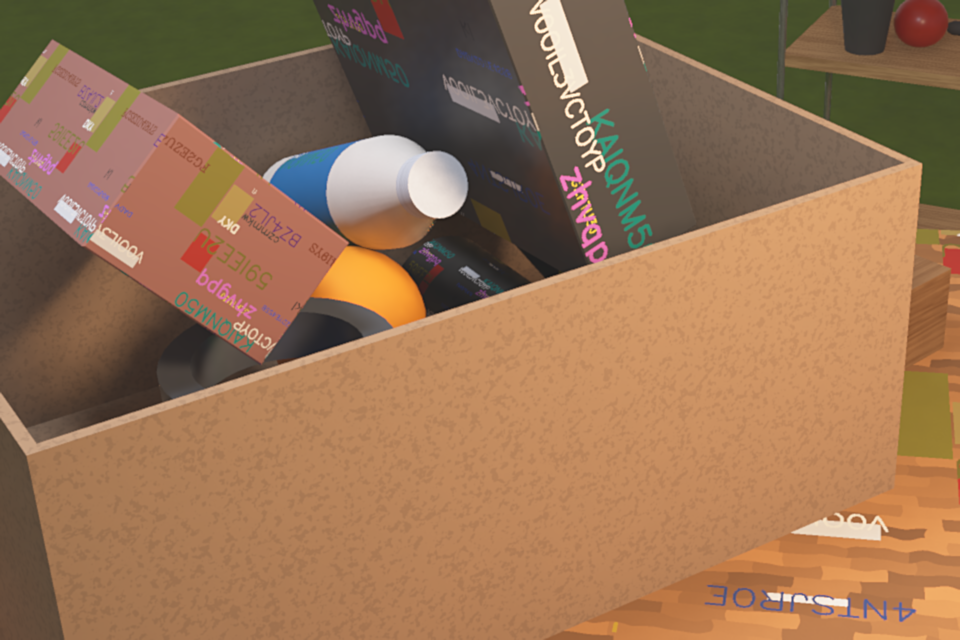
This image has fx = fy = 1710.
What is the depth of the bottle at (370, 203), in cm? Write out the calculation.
Actual size: about 5.2 cm
Edge pixels: (356, 141), (381, 249)
Size in the image = sqrt((381 - 356)^2 + (249 - 141)^2) = 111 px
Distance = focal length * actual size / size in the image = 1710 * 5.2 / 111 = 80.1 cm
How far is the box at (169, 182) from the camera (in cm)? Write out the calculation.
Actual size: about 6.3 cm
Edge pixels: (111, 264), (204, 134)
Size in the image = sqrt((204 - 111)^2 + (264 - 134)^2) = 160 px
Distance = focal length * actual size / size in the image = 1710 * 6.3 / 160 = 67.3 cm
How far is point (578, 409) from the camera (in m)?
0.691
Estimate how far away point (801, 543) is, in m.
0.787
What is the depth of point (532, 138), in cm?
72.6
